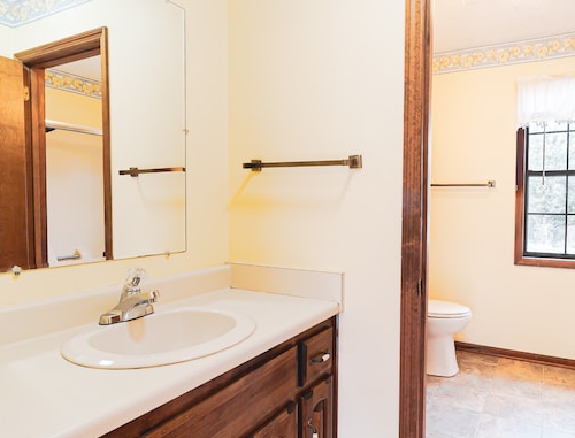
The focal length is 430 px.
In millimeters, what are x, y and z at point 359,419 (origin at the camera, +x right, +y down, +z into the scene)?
(263, 730, 1534)

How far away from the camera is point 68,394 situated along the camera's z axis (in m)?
0.81

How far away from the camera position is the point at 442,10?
2562mm

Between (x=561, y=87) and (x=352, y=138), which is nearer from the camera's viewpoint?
(x=352, y=138)

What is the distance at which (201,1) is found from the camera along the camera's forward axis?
170 centimetres

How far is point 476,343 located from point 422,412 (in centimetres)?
205

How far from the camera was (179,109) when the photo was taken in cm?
163

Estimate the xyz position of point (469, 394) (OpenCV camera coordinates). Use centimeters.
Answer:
(111, 107, 253)

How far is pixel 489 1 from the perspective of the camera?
2437mm

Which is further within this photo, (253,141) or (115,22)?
(253,141)

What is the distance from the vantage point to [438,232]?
332cm

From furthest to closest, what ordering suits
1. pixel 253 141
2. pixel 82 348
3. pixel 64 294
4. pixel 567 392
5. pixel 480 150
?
pixel 480 150 → pixel 567 392 → pixel 253 141 → pixel 64 294 → pixel 82 348

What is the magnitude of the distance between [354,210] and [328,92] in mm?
454

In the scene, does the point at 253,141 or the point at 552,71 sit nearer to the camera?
the point at 253,141

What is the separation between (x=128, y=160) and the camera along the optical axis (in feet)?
4.81

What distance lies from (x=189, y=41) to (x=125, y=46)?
0.28 m

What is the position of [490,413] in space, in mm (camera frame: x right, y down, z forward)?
(1125, 1076, 2306)

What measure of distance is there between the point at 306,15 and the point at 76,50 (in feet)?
2.69

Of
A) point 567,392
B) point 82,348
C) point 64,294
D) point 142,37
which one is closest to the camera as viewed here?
point 82,348

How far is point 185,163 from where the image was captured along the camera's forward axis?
1.66 m

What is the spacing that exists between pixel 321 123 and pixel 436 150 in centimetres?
202

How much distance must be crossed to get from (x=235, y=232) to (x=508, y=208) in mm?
2221

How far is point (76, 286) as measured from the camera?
4.23ft
